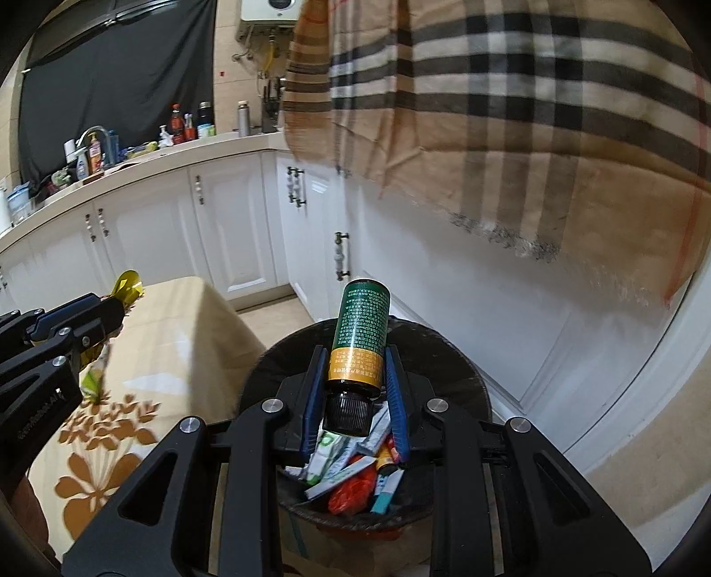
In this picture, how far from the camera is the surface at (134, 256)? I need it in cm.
83.1
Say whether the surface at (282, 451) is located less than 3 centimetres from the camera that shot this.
No.
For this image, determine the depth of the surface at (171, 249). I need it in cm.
91.3
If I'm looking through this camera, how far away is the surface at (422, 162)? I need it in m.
0.255
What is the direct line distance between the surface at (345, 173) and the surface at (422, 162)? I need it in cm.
16.6
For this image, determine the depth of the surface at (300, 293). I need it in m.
1.118
